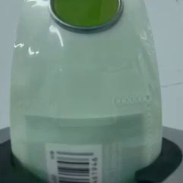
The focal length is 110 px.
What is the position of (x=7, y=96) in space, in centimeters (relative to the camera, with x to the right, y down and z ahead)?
(-59.6, 6.2, 71.9)

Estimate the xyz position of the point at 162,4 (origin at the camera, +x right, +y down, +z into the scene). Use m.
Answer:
(0.794, -0.891, 0.885)

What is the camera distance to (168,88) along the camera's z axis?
0.88m

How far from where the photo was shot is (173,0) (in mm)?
912

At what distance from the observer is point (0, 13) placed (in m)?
0.68

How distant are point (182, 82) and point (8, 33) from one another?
1.55 metres

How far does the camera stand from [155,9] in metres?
0.87

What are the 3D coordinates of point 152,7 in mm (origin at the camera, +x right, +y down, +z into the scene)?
(637, -810, 866)

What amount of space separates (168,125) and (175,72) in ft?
1.50

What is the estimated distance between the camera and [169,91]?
877 mm

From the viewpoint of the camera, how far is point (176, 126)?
0.89m

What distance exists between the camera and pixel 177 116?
891mm

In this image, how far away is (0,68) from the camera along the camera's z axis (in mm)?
705

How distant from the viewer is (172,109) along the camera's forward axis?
0.88 m
